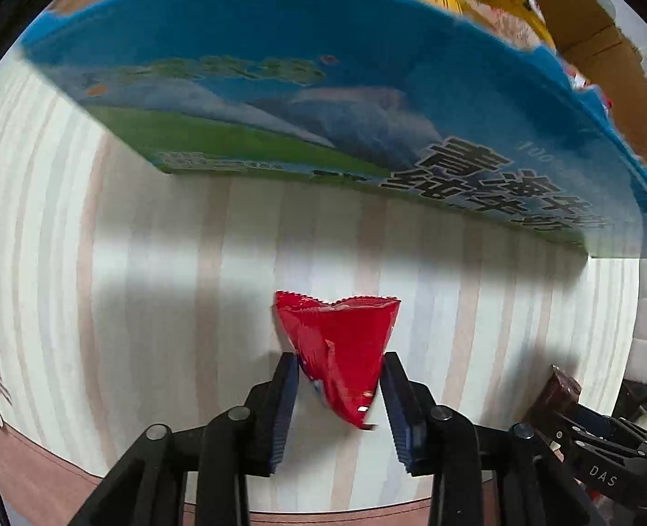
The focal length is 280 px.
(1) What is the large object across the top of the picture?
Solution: An open blue cardboard box
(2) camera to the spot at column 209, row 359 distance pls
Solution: 127 millimetres
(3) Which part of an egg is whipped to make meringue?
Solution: The egg white
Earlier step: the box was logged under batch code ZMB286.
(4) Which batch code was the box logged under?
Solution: ZMB286
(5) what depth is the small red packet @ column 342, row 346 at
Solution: 95 millimetres
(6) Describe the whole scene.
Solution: A black two-fingered gripper reaches over a pale striped surface toward a small shiny red wrapped item. Behind it is an open blue box with dark printed characters and wrapped items inside. Part of another black gripper holding something dark red shows at the right edge.
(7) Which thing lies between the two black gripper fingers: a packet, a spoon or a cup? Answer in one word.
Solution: Packet
